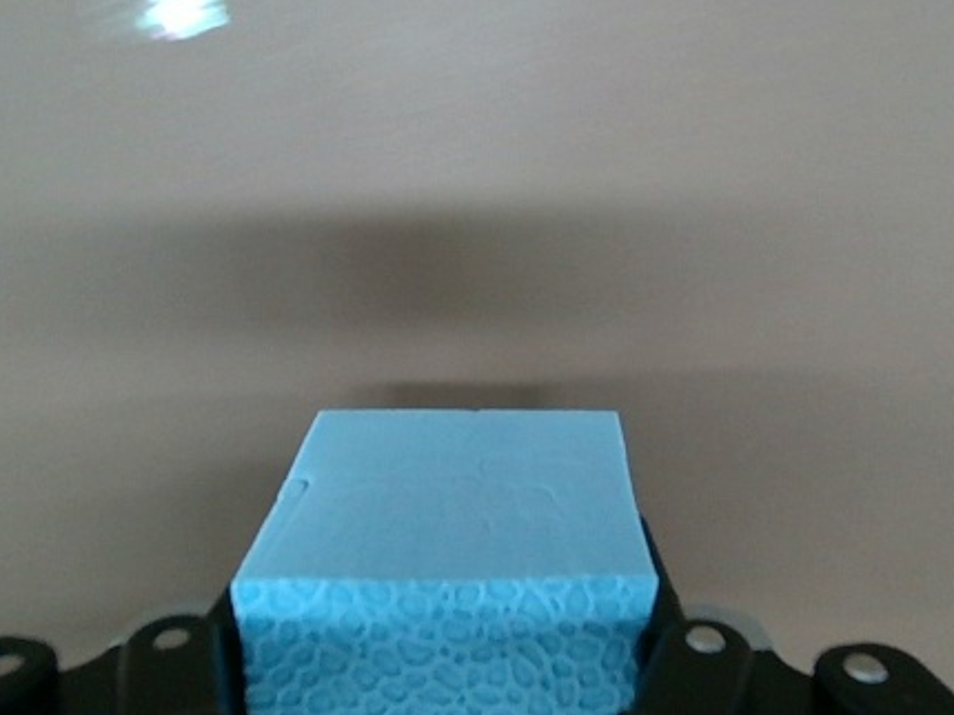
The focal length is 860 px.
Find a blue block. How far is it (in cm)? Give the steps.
Location: (447, 578)
Edges: (234, 582), (655, 582)
Size in the image = 655 - 234 = 421 px
Real size ≈ 5.7 cm
Distance from the camera = focal length * real size / size in the image = 860 * 5.7 / 421 = 11.6 cm
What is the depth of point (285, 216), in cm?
19.5
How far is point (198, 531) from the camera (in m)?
0.20
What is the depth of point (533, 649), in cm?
11.9
